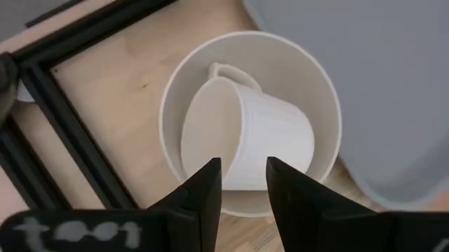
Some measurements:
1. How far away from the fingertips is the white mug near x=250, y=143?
4.6 centimetres
